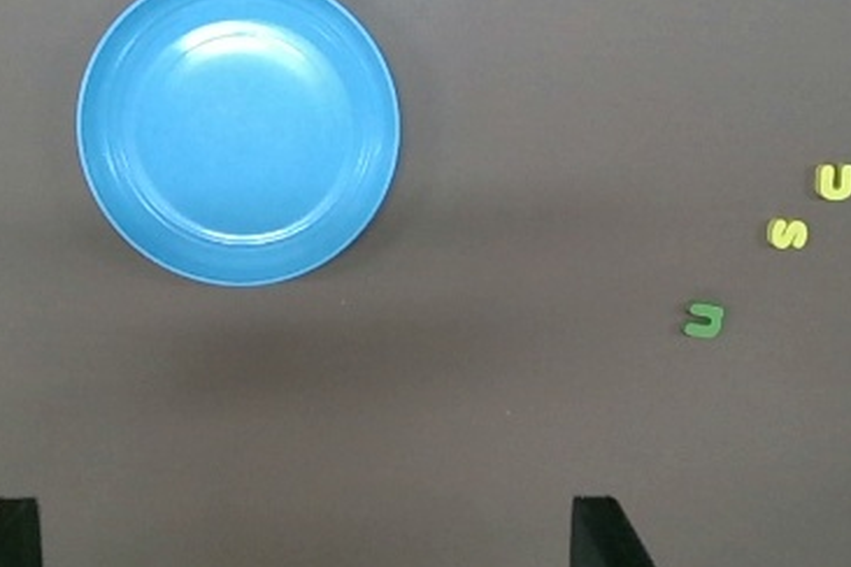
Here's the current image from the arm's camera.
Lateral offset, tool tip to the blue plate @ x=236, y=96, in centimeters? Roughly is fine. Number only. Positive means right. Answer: -7
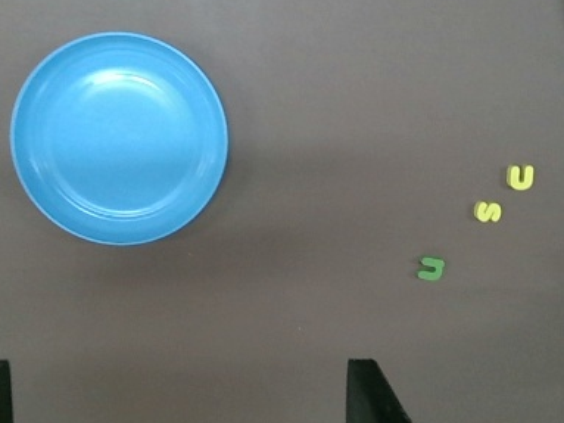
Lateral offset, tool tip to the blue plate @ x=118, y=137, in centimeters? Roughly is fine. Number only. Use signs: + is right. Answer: -8
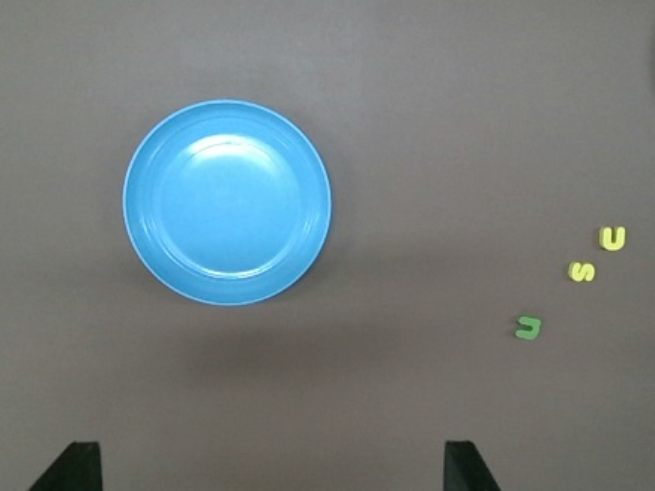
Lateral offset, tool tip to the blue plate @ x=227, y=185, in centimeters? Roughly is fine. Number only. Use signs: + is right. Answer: -7
